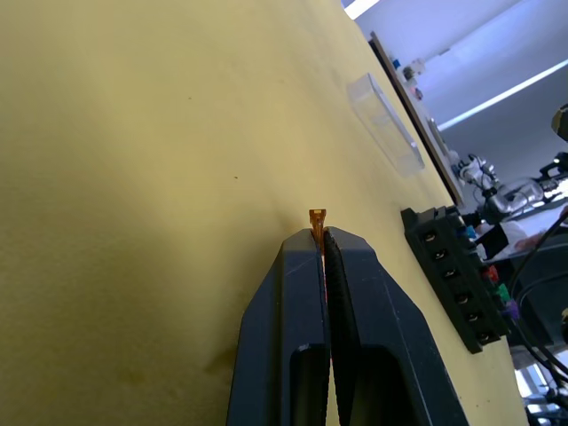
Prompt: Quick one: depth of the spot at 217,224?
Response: about 0.094m

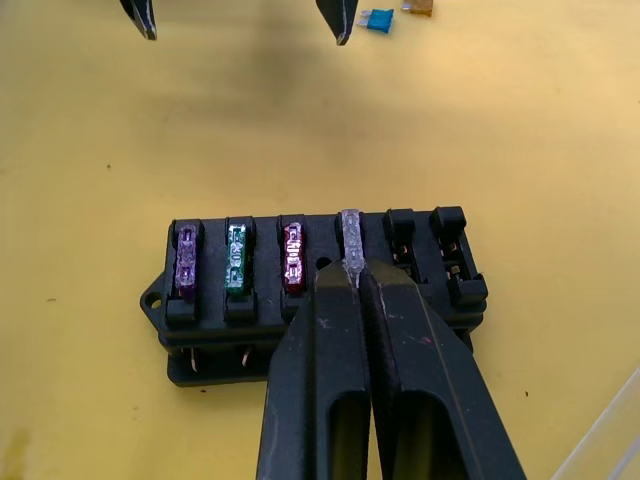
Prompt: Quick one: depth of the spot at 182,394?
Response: about 0.122m

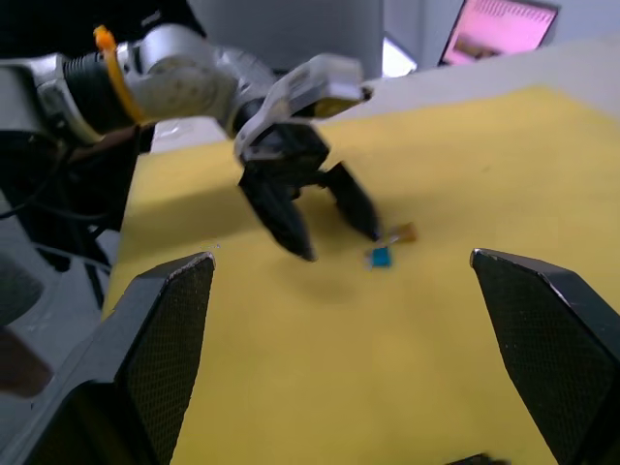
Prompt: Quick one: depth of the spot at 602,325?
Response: about 0.063m

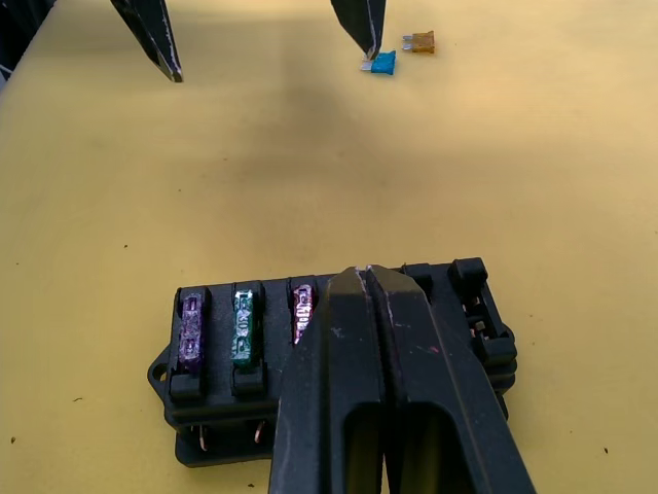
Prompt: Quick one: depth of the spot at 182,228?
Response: about 0.162m

